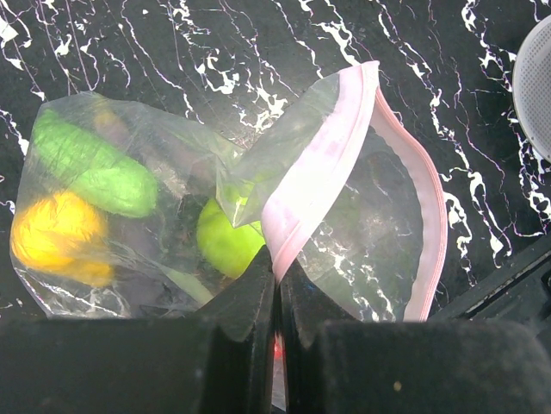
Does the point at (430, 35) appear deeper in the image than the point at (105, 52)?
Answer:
yes
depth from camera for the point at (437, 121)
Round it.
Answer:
From where the picture was taken, the point at (437, 121) is about 41 cm away.
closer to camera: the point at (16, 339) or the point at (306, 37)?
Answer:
Between the point at (306, 37) and the point at (16, 339), the nearer to the camera turns out to be the point at (16, 339).
